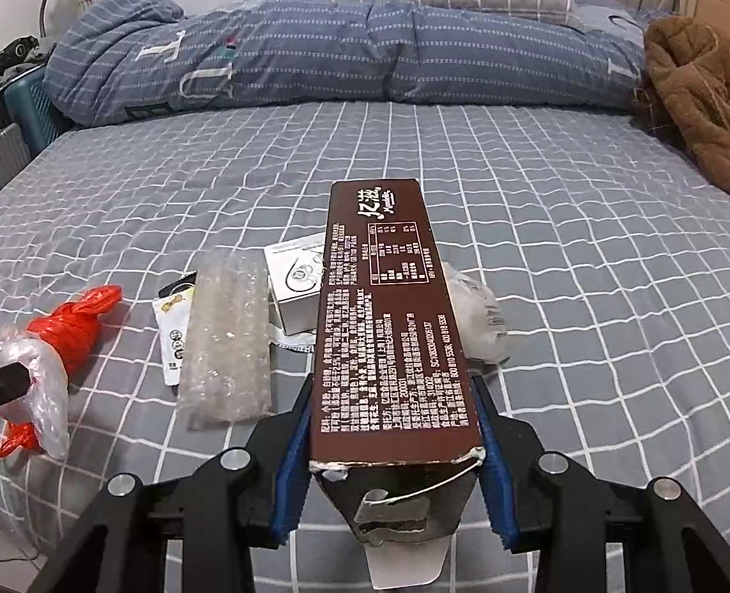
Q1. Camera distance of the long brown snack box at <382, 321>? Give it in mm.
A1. 118 millimeters

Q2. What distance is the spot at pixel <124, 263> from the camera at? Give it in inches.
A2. 15.2 inches

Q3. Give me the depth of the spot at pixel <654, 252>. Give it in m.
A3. 0.354 meters

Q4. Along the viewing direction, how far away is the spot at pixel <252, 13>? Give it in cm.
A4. 68.5 centimeters

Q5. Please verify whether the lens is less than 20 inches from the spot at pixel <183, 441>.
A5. Yes

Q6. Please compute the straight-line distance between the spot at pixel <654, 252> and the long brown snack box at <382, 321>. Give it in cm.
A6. 40.0 centimeters

